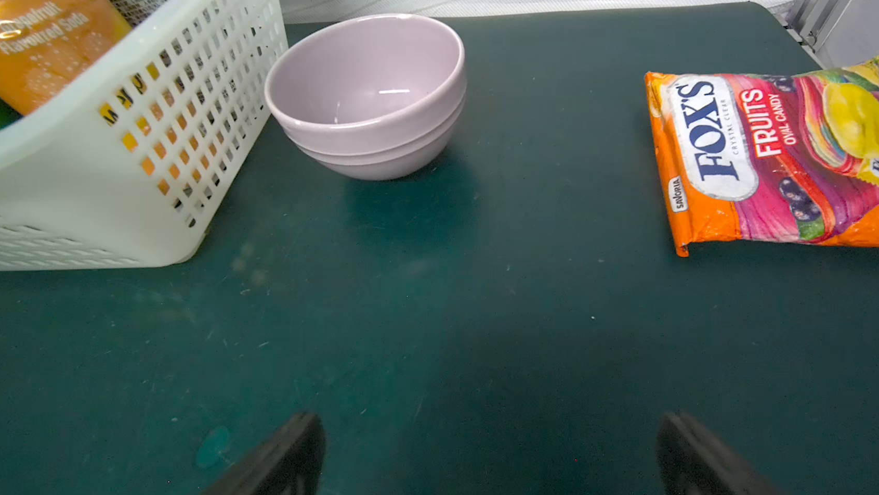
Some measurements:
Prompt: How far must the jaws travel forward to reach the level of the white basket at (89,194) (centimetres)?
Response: 9.3 cm

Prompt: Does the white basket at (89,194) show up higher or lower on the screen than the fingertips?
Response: higher

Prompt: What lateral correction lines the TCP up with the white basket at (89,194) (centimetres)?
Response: left: 18.9 cm

